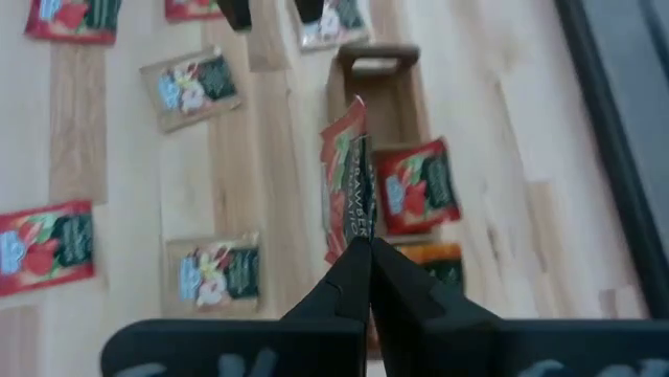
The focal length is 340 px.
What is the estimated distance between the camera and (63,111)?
30.0 cm

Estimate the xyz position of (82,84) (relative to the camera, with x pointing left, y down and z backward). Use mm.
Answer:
(232, -97, -307)

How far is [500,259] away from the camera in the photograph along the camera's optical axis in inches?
12.81

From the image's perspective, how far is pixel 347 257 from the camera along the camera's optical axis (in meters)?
0.089

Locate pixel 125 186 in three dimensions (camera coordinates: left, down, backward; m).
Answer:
(0.183, -0.004, -0.294)

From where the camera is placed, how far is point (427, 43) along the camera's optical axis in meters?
0.364

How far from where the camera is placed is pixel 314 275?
11.83 inches

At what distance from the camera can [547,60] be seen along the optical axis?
1.244 feet

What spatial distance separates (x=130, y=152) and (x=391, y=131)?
0.240m

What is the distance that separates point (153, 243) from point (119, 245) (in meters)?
0.027

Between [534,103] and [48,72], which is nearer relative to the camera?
[48,72]

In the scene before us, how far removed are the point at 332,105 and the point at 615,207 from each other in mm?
314

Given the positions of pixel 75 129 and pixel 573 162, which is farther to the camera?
pixel 573 162

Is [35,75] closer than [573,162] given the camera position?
Yes

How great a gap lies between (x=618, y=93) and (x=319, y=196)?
1.103ft

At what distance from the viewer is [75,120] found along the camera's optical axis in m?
0.300

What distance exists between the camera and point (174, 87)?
31.3 centimetres
